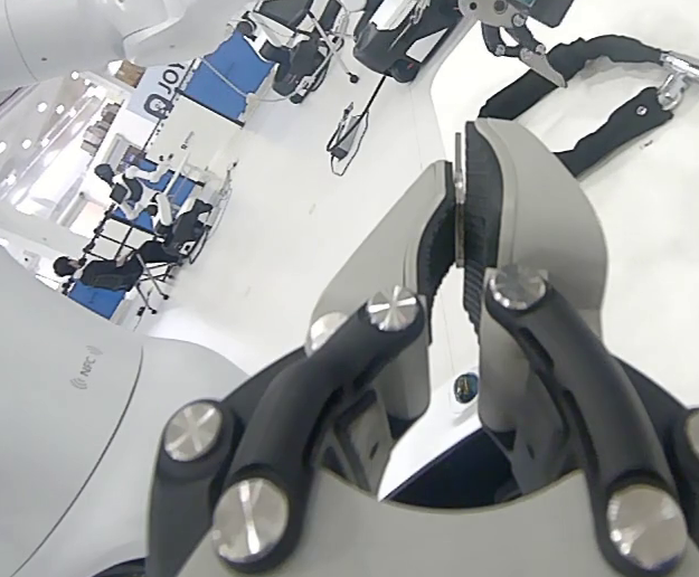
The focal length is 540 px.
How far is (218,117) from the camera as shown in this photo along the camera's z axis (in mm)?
5475

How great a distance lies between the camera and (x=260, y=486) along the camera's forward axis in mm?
69

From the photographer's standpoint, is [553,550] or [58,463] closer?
[553,550]

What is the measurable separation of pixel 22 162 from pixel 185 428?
6.458 m

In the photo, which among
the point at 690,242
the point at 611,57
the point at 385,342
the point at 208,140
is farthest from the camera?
the point at 208,140

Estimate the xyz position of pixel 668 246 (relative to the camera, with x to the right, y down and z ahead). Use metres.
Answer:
(0.214, -0.026, 0.344)

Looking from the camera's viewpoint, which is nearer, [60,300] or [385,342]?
[385,342]

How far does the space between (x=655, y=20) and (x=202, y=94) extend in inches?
215.62

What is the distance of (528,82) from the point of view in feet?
1.750

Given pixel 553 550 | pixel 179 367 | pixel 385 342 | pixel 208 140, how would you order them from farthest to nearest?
pixel 208 140, pixel 179 367, pixel 385 342, pixel 553 550

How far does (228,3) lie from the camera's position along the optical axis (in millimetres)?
409

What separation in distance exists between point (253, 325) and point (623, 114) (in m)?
3.103

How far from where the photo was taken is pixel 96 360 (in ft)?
1.579

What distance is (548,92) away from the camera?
1.710 feet

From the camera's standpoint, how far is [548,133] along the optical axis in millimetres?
499

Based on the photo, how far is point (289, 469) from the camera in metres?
0.072

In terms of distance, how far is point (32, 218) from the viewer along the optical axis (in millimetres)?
5559

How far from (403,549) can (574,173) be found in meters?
0.430

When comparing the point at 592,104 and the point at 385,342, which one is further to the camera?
the point at 592,104

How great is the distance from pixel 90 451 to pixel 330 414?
0.431 metres

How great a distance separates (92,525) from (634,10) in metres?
0.636

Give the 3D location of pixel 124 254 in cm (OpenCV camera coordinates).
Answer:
(-212.2, -35.7, 538.4)

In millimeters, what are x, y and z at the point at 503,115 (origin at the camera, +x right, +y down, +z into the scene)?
(171, -193, 569)
